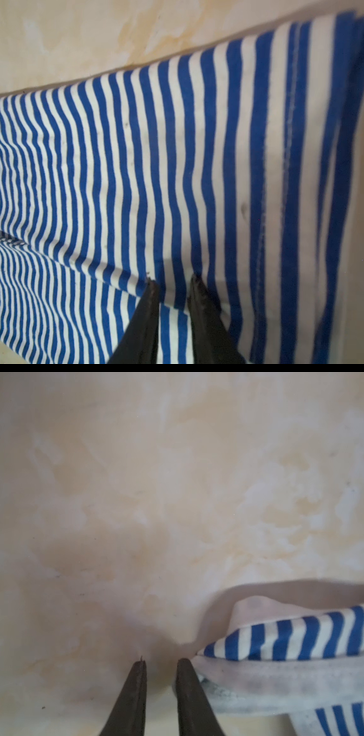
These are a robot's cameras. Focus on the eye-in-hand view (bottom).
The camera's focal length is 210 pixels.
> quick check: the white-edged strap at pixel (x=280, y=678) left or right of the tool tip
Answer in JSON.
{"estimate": "right"}
